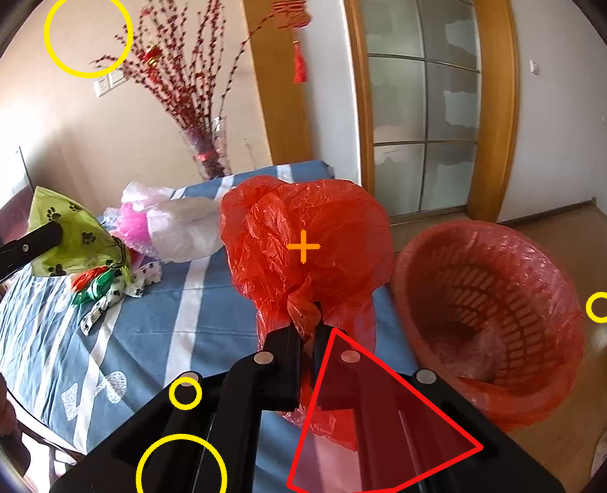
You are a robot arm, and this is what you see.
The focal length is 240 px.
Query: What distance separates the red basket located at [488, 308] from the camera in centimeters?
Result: Roughly 33.1 centimetres
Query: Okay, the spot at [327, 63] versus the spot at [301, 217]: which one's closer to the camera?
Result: The spot at [301, 217]
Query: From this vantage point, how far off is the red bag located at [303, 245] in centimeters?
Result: Roughly 11.1 centimetres
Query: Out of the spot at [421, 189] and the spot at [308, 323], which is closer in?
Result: The spot at [308, 323]
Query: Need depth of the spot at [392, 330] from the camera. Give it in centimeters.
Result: Roughly 19.0 centimetres
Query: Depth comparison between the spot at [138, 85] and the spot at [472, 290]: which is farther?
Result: The spot at [138, 85]
